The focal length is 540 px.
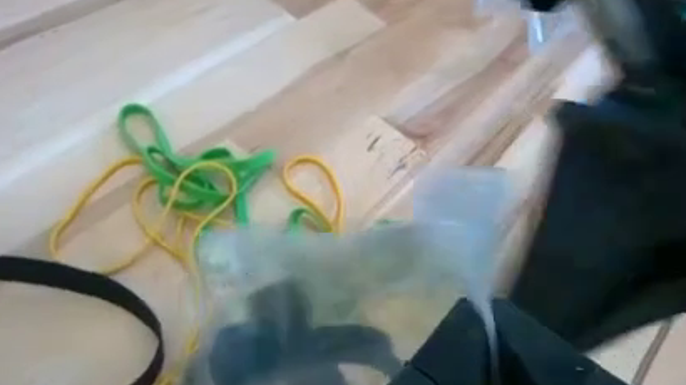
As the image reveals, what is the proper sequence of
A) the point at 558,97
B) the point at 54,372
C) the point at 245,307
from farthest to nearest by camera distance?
the point at 558,97 → the point at 245,307 → the point at 54,372

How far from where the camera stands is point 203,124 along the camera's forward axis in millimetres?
322

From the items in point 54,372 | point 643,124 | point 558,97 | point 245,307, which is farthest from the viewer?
point 558,97

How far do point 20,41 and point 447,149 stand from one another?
0.250 meters

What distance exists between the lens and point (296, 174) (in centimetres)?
31.4

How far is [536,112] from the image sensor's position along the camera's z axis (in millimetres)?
386

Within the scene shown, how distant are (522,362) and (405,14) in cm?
38.3

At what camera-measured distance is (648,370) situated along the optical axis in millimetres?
281

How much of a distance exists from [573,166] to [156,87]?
0.843ft

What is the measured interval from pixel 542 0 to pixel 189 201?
0.201m

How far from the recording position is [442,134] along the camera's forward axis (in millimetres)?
355

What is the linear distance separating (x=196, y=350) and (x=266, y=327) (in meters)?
0.032

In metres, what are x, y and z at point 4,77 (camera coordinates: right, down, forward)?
(-0.176, -0.059, 0.314)

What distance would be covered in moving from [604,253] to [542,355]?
2.97 inches

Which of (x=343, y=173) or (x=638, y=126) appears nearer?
(x=638, y=126)

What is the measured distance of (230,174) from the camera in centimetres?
29.7

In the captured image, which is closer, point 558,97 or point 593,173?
point 593,173

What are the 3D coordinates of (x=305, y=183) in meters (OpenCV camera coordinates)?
(-0.020, -0.005, 0.312)

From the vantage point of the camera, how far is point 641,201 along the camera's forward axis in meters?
0.132

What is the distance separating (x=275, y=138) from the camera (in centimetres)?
32.6

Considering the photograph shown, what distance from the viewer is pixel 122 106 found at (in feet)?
1.045

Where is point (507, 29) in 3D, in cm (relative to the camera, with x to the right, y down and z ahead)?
(13.5, -13.3, 43.6)
